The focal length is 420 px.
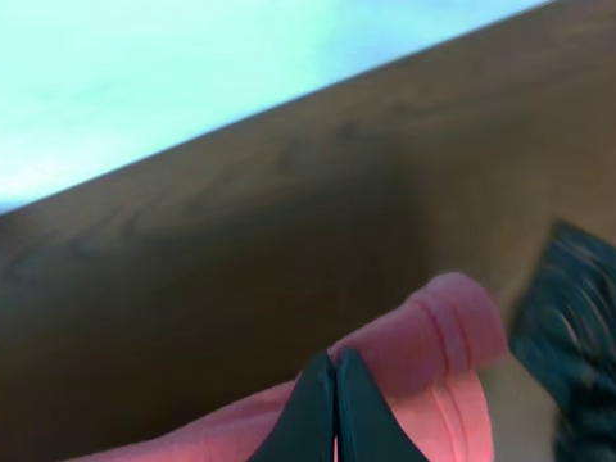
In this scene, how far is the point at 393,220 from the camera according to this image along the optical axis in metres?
0.49

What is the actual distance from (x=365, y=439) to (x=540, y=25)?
606mm

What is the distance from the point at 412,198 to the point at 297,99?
21.9 centimetres

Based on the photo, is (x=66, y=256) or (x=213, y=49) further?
(x=66, y=256)

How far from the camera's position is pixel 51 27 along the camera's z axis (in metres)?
0.41

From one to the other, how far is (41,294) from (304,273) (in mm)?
390

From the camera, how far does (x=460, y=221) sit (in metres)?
0.47

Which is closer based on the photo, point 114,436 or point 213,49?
point 213,49

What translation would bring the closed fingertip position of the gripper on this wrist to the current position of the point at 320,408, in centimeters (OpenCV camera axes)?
(-0.3, -0.6, -2.8)

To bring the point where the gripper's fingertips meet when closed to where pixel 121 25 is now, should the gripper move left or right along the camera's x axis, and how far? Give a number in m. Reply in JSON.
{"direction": "left", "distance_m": 0.192}

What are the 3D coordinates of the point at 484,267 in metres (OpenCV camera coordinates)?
(0.194, 0.040, 0.445)

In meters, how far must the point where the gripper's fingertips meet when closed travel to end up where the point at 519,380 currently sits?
0.39

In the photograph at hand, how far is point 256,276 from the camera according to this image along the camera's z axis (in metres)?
0.52

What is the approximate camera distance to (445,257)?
0.46m

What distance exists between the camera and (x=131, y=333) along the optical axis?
1.805 feet

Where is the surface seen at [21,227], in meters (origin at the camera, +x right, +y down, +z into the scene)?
(-0.437, -0.005, 0.659)

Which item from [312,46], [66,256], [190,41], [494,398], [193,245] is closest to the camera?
[494,398]

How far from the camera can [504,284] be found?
433 millimetres

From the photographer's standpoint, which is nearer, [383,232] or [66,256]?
[383,232]

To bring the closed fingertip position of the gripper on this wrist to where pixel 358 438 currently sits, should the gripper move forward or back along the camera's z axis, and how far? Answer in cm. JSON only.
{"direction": "back", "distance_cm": 3.7}

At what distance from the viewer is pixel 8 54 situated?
1.417ft

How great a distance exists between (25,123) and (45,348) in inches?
11.65

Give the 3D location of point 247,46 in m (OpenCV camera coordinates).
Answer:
(-0.069, -0.212, 0.482)

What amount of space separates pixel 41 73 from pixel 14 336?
36.9 cm

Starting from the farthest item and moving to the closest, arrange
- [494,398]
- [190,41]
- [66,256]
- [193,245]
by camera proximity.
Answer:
[66,256], [193,245], [190,41], [494,398]

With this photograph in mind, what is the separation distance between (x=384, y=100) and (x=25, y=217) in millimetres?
570

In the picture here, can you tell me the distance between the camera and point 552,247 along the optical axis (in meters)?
0.43
